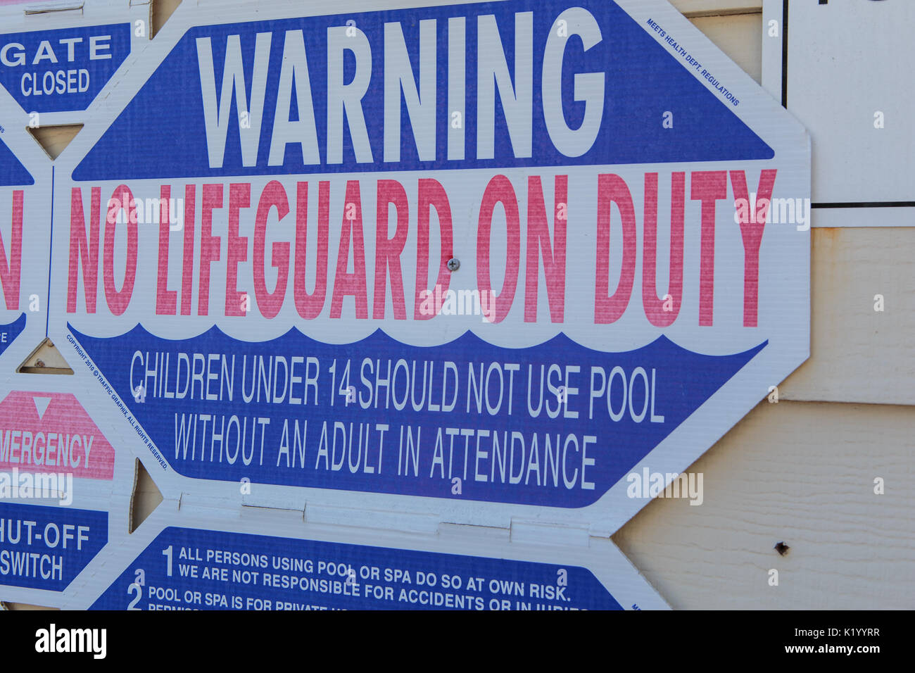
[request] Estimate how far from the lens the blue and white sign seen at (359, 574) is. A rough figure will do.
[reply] Estimated at 71 centimetres.
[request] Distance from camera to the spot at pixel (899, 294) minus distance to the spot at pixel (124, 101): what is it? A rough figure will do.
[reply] -13 centimetres, approximately.
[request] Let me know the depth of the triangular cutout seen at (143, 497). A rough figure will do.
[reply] Approximately 77 centimetres.
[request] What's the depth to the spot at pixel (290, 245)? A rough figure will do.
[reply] Roughly 74 centimetres.
